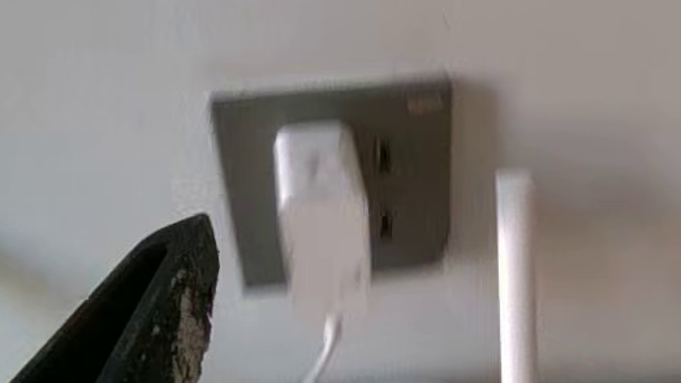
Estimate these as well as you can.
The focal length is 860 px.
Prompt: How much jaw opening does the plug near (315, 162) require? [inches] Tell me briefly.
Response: Side to side, the width of the plug near (315, 162) is about 1.1 inches.

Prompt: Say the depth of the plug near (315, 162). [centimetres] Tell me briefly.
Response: In camera coordinates, the plug near (315, 162) has a depth of 28.4 centimetres.

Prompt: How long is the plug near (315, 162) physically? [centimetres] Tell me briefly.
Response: Taking its longest dimension, the plug near (315, 162) measures about 6.6 centimetres.

